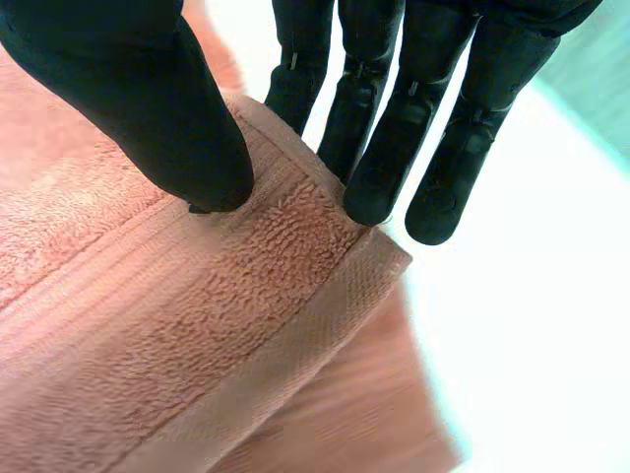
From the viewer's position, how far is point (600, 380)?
235mm

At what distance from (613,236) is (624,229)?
0.025m

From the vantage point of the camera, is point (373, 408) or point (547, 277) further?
point (547, 277)

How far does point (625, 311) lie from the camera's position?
0.282 m

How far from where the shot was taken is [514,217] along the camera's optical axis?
0.992 ft

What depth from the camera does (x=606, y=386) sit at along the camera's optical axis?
9.20 inches

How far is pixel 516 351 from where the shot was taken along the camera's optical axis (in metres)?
0.227

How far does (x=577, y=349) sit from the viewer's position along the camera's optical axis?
0.243 m

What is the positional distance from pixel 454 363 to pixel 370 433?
0.207 feet

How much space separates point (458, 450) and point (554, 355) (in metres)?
0.097

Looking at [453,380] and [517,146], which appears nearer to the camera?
[453,380]

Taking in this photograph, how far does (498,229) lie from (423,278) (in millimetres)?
92

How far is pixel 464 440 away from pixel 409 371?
4.1 cm

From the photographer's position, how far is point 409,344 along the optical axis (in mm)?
208

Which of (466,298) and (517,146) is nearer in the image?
(466,298)

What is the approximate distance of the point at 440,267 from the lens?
0.245 metres

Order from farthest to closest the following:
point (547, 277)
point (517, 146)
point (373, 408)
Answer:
1. point (517, 146)
2. point (547, 277)
3. point (373, 408)

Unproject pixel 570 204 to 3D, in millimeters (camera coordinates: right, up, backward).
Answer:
(232, 26, -344)

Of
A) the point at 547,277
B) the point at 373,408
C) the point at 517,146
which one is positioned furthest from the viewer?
the point at 517,146

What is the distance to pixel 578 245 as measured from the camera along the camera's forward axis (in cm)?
31.0

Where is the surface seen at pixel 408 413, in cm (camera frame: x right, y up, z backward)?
(4.7, -8.8, -18.8)

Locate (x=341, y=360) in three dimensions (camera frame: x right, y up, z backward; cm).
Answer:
(1.5, -6.3, -19.2)

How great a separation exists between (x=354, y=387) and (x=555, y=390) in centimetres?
12.5
